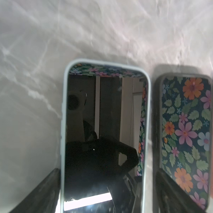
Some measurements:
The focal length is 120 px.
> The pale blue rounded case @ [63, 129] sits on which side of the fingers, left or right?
I'd say left.
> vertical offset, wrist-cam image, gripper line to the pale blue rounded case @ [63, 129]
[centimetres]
The pale blue rounded case @ [63, 129] is 3 cm up.
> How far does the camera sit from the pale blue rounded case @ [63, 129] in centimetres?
10 cm, roughly.
